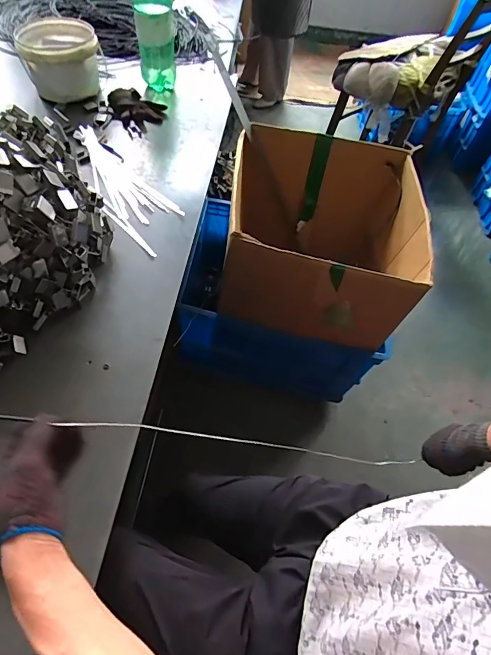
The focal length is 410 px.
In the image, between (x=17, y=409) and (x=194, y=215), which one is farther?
(x=194, y=215)

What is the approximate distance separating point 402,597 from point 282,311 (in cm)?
80.8

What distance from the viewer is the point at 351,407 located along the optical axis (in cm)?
158.2

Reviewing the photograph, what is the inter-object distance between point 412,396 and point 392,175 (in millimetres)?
918

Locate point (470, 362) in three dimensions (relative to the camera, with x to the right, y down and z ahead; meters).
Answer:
(1.000, 0.155, 1.849)

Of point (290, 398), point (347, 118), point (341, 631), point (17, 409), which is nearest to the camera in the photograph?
point (341, 631)

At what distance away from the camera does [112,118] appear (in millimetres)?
1165

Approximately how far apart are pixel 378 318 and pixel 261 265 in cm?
33.1

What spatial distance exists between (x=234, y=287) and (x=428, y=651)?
0.862m

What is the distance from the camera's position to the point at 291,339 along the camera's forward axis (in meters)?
1.251

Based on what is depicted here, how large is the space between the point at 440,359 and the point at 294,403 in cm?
76.7

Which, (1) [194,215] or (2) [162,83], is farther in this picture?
(2) [162,83]

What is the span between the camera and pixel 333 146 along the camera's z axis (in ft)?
3.875

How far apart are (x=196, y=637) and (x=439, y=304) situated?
1.898 meters

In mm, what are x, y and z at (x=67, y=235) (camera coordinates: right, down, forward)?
(-292, -152, 651)

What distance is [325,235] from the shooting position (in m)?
1.383

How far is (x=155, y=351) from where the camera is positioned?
724mm

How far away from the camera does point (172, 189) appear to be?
100.4 centimetres

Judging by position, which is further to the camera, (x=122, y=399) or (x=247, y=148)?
(x=247, y=148)

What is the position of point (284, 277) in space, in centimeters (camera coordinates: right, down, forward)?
(9.3, -12.0, 96.8)

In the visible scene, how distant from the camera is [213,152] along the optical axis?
1113mm

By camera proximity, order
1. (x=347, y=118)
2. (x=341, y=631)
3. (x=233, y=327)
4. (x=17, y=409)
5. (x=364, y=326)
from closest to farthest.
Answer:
(x=341, y=631) → (x=17, y=409) → (x=364, y=326) → (x=233, y=327) → (x=347, y=118)

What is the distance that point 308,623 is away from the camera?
44.5cm
